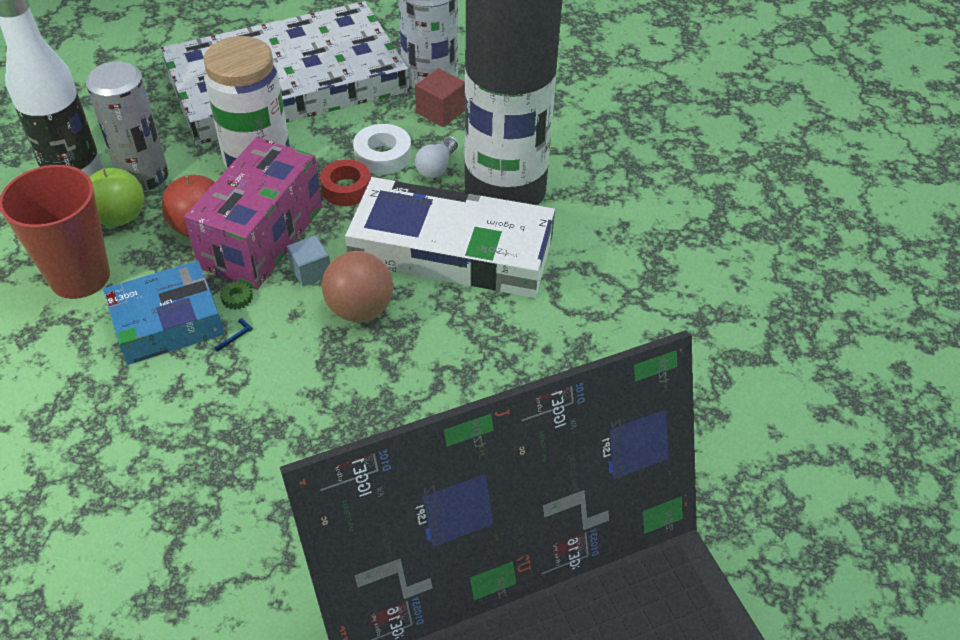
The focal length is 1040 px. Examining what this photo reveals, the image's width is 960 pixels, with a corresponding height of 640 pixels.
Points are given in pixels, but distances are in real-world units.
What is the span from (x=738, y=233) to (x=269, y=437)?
0.52 m

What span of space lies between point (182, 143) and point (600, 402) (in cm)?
64.0

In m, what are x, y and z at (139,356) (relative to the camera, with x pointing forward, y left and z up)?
(0.949, 0.311, -0.033)

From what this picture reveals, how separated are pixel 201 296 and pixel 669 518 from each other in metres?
0.47

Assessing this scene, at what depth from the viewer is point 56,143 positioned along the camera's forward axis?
1029mm

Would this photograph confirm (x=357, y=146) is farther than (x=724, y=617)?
Yes

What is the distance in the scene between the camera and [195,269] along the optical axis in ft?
3.24

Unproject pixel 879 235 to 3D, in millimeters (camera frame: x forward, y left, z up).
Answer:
(1075, -414, 88)

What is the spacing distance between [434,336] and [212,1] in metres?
0.63

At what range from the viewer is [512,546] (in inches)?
30.27

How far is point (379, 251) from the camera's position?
101.3 cm

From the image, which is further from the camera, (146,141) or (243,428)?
(146,141)

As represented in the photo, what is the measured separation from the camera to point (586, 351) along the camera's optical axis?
970mm

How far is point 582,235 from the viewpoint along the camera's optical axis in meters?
1.07

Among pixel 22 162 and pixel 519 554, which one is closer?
pixel 519 554

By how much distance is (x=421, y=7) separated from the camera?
1.13 m

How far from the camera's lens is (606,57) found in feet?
4.16
